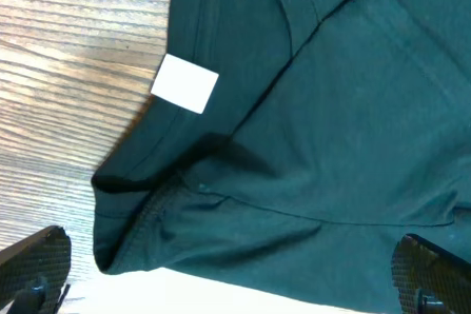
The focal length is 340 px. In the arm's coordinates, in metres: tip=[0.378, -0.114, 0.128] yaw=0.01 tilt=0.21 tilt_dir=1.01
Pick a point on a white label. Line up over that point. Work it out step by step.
White label: pixel (184, 81)
Where the gripper would land: (209, 119)
Offset right in the image ≈ -0.015 m
Offset up in the image ≈ 0.025 m
Image right, in the arm's axes = (cos(yaw), sin(yaw)) = (cos(0.01), sin(0.01)) = (1.000, 0.010)
Image up, in the arm's axes = (-sin(yaw), cos(yaw)) = (-0.010, 1.000)
Move = offset right × image right + offset up × image up = -0.015 × (1.000, 0.010) + 0.025 × (-0.010, 1.000) = (-0.015, 0.025) m
New position = tip + move = (0.378, -0.114) + (-0.015, 0.025) = (0.363, -0.089) m
Length of the move = √((-0.015)² + 0.025²) = 0.029 m
Lined up before the move (within 0.02 m)? 0.029 ≥ 0.02, so no
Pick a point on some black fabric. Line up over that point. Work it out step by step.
Black fabric: pixel (378, 131)
Where the gripper would land: (209, 119)
Offset right in the image ≈ 0.118 m
Offset up in the image ≈ -0.010 m
Image right, in the arm's axes = (cos(yaw), sin(yaw)) = (cos(0.01), sin(0.01)) = (1.000, 0.010)
Image up, in the arm's axes = (-sin(yaw), cos(yaw)) = (-0.010, 1.000)
Move = offset right × image right + offset up × image up = 0.118 × (1.000, 0.010) + (-0.010) × (-0.010, 1.000) = (0.118, -0.009) m
New position = tip + move = (0.378, -0.114) + (0.118, -0.009) = (0.496, -0.123) m
Length of the move = √(0.118² + (-0.009)²) = 0.118 m
Lined up before the move (within 0.02 m)? 0.118 ≥ 0.02, so no
